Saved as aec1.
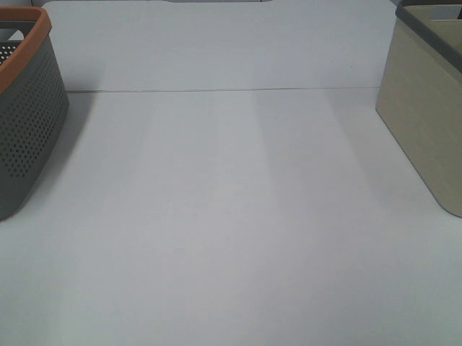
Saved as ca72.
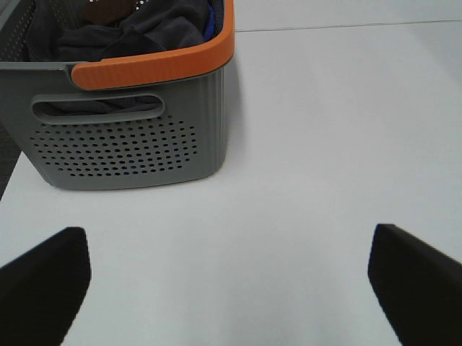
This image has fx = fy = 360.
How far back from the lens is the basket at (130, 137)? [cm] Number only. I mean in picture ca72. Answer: 36.9
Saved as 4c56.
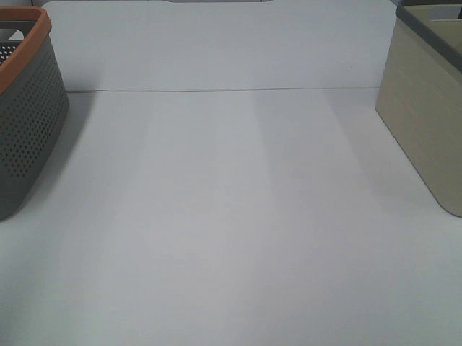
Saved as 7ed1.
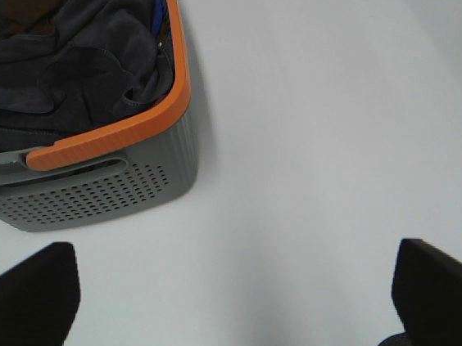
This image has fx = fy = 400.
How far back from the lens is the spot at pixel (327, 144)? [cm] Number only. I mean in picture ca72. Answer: 49.2
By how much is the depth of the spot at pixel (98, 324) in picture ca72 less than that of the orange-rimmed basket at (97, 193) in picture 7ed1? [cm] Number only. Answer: 7.7
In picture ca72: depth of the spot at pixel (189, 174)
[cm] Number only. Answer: 43.7
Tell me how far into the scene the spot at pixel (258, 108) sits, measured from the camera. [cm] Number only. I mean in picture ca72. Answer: 54.6
